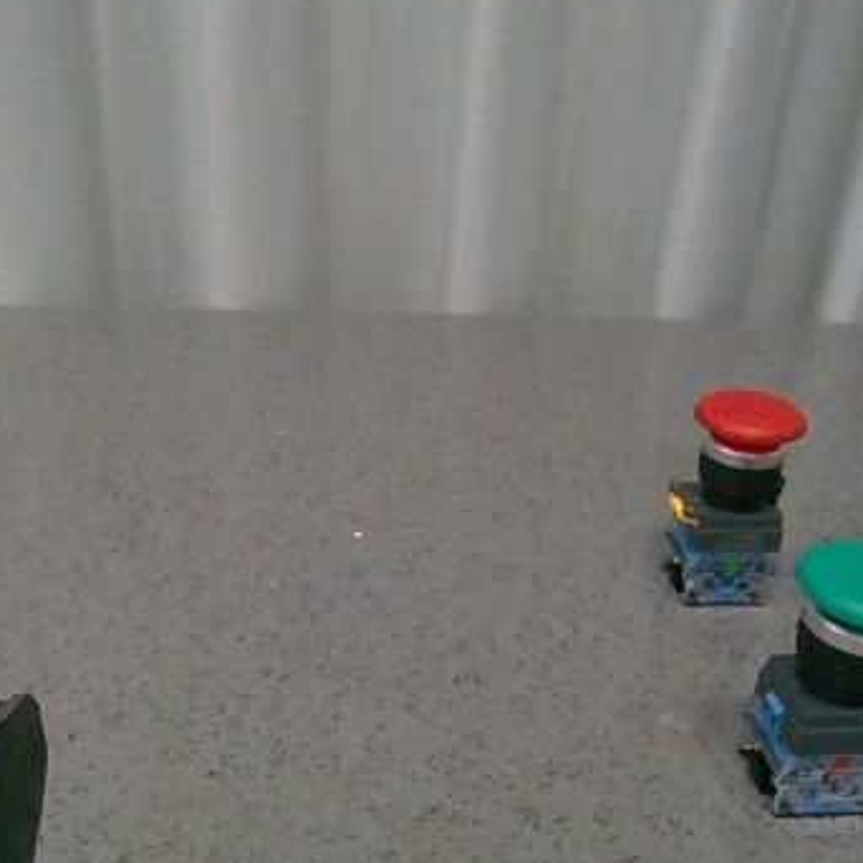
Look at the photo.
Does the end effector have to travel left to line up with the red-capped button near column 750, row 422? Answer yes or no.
no

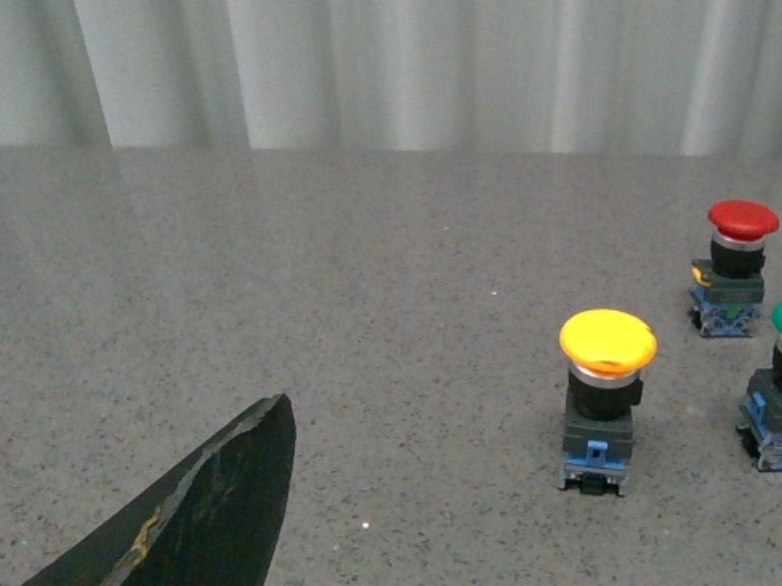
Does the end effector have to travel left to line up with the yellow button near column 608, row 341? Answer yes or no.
no

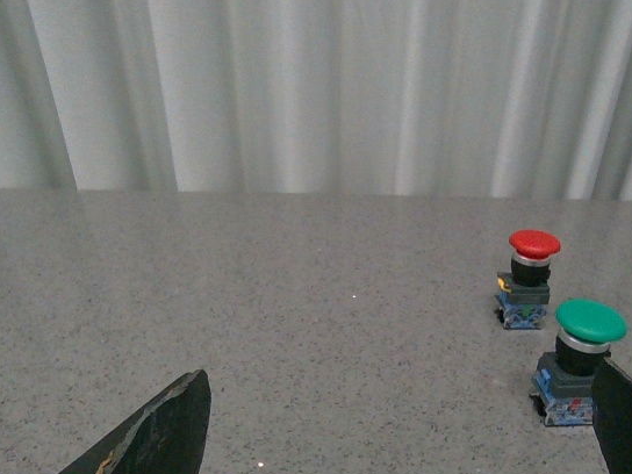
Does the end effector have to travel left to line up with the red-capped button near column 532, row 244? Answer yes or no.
no

